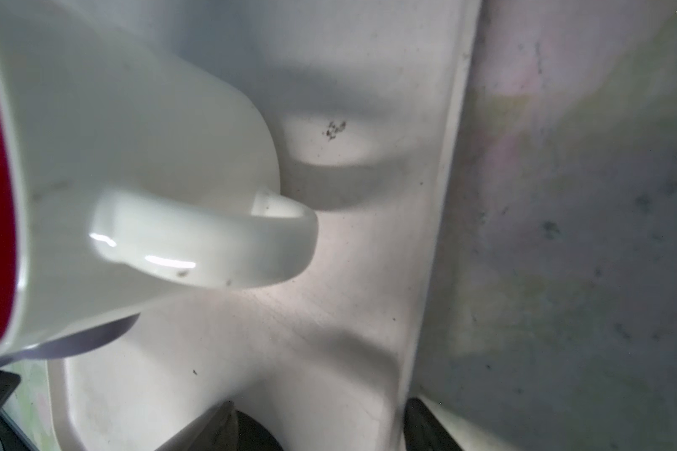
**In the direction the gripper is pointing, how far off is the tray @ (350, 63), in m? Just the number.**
0.054

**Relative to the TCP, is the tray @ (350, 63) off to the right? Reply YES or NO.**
YES.

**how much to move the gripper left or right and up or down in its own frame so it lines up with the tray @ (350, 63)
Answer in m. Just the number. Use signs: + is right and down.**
(0.013, -0.097)

